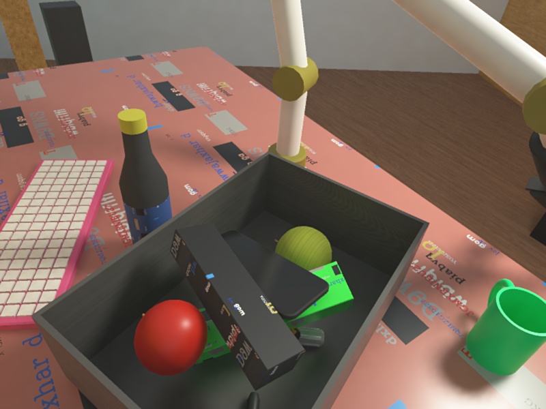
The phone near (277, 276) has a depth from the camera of 17.1 inches.
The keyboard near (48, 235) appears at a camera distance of 22.7 inches.
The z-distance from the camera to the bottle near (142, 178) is 18.5 inches.
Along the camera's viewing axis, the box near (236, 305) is 14.8 inches out.
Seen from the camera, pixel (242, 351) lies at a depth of 14.1 inches.
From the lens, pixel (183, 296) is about 20.8 inches away.
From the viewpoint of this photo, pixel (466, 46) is 17.2 inches away.
